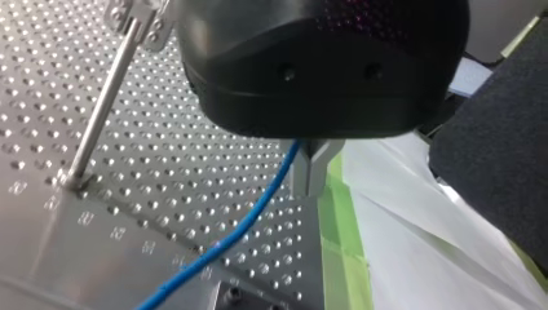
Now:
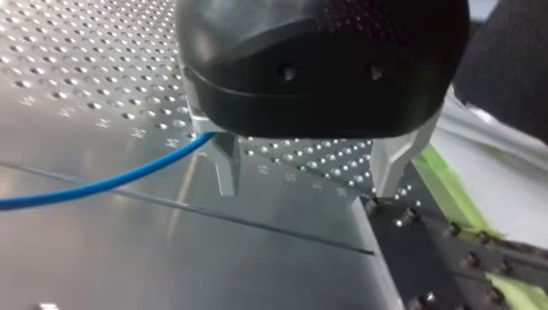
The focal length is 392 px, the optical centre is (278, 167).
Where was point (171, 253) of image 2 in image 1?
out of view
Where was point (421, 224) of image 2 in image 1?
out of view
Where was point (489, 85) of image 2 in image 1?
[461, 163]
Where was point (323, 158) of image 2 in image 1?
[209, 226]
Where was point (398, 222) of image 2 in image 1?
out of view
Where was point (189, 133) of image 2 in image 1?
[48, 178]
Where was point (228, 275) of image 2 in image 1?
out of view
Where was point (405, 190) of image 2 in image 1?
[291, 277]
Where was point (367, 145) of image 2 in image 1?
[276, 216]
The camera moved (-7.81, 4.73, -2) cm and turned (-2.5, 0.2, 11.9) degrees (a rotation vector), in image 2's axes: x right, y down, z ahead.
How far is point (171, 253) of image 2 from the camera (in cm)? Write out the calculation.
Match in image 1: out of view, so can't triangulate
Depth ~ 17.6 cm
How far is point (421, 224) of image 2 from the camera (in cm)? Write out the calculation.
Match in image 1: out of view, so can't triangulate
Depth ~ 27.9 cm
